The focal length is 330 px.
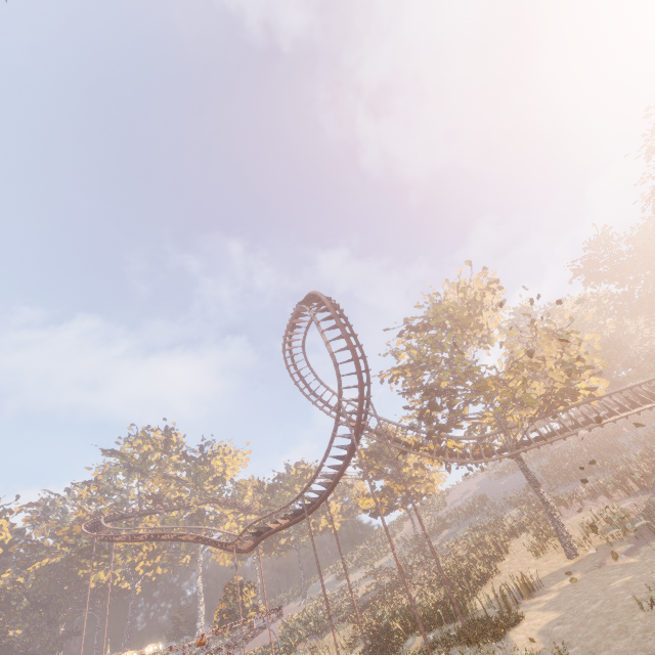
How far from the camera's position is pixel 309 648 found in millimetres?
30000

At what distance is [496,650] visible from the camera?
1177cm

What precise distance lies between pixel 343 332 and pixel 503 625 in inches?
600

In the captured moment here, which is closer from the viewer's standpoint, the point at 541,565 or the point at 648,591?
the point at 648,591

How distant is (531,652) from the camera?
10.3 metres

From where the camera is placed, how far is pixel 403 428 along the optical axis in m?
26.8

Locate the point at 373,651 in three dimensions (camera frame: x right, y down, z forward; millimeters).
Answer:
(2829, 20121, 20344)

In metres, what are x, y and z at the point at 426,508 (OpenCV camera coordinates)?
(19.05, 34.85, 63.19)

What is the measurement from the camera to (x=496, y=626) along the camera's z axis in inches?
543

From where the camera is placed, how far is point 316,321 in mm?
22406

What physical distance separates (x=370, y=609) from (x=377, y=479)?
47.4 feet

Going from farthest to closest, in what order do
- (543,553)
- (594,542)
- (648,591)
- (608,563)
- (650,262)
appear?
(650,262) > (543,553) > (594,542) > (608,563) > (648,591)

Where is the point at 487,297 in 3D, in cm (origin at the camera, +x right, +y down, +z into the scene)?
(1395, -263, 2852)

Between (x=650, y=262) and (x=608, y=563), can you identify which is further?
(x=650, y=262)

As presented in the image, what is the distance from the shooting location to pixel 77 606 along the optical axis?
217 feet

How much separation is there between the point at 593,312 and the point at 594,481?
45.7m

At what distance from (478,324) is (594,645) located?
64.9 feet

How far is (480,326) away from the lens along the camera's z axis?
28453 millimetres

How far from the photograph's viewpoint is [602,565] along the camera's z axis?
17391 millimetres

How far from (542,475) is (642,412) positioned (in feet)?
73.9

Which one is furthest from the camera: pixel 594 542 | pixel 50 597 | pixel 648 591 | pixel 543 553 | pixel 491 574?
pixel 50 597

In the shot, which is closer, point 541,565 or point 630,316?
point 541,565

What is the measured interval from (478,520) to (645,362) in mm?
29867
